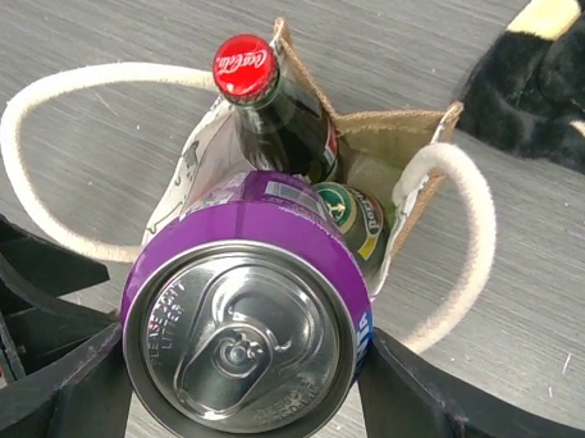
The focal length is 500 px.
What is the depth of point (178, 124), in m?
0.475
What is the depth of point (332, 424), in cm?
43.9
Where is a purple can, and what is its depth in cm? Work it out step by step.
Position in the image: (247, 320)
Opposite edges: (137, 394), (349, 252)
Size in the image = √((349 − 137)² + (394 − 252)²) = 255 px
Real size ≈ 6.1 cm
Distance = focal length × real size / size in the image = 500 × 6.1 / 255 = 12.0 cm
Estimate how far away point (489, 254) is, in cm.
18.8
